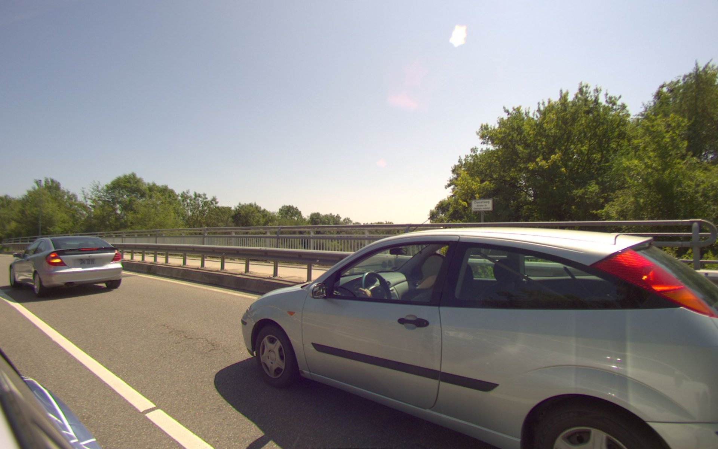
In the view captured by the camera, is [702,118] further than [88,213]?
No

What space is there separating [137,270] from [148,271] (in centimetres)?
505

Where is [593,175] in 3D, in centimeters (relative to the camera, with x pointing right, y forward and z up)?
(1293, 2009, 249)

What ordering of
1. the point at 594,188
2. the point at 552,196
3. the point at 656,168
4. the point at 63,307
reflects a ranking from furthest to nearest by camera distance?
the point at 552,196, the point at 594,188, the point at 656,168, the point at 63,307

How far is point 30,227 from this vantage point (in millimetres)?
48036

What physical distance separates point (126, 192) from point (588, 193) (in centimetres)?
4906

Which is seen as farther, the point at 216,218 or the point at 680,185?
the point at 216,218

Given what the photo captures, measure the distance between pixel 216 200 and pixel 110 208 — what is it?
50.6 feet

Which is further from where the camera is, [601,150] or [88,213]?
[88,213]

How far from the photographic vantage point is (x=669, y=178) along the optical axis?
41.1ft

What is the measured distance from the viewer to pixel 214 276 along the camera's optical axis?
1020cm

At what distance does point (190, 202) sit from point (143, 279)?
4782 cm

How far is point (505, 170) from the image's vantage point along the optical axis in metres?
26.1

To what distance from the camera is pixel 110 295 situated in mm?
8732

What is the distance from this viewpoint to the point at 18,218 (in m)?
50.9

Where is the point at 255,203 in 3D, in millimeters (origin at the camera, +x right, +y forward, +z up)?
(-18621, 70619, 3641)

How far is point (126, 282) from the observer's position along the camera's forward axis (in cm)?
867

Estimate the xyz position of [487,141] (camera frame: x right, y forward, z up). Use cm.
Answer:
(842, 2339, 494)

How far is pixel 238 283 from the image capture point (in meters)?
9.34

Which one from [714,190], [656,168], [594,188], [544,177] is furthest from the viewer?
[544,177]

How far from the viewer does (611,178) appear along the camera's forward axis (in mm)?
18270

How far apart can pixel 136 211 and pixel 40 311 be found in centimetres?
4439

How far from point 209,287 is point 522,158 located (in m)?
20.1
